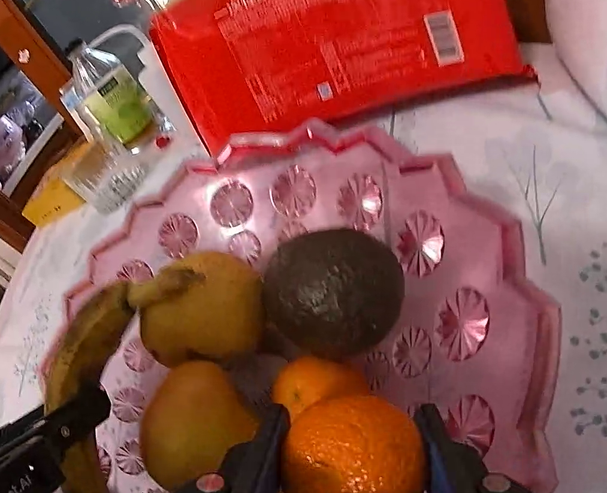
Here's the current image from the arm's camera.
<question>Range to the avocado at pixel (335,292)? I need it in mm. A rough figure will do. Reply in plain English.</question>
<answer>Around 135 mm.</answer>
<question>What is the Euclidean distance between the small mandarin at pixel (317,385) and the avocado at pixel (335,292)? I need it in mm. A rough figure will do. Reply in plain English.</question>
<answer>Roughly 40 mm.</answer>
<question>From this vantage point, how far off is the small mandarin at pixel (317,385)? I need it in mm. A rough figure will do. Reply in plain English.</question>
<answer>The depth is 141 mm.</answer>
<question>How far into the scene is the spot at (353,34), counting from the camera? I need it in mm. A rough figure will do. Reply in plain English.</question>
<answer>Maybe 239 mm.</answer>
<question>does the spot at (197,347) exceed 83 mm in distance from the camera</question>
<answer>Yes.</answer>
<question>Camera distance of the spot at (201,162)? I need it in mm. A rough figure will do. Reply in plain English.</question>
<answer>225 mm.</answer>
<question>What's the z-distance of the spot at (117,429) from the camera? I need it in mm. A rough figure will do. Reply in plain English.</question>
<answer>The spot at (117,429) sits about 220 mm away.</answer>
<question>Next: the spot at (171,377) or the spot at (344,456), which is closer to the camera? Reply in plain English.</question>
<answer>I'd say the spot at (344,456).</answer>
